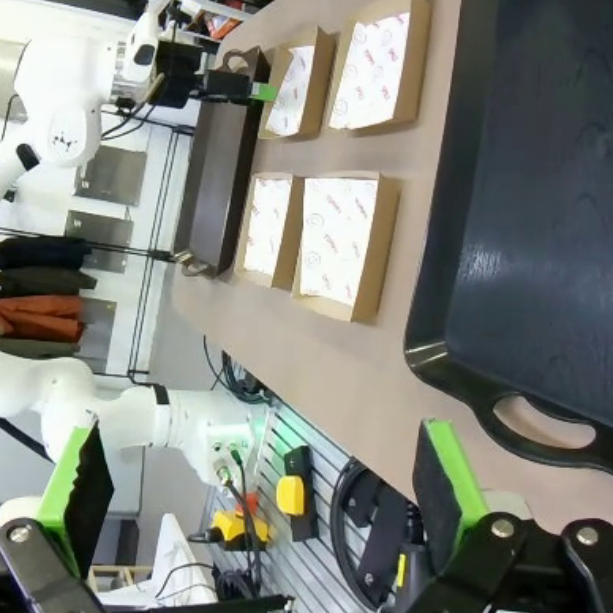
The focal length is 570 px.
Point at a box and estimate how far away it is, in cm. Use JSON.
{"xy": [367, 270], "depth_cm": 53.2}
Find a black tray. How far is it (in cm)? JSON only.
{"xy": [585, 286], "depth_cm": 32.6}
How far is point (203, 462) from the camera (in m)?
1.046
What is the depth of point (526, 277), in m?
0.373
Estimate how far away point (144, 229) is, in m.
4.199
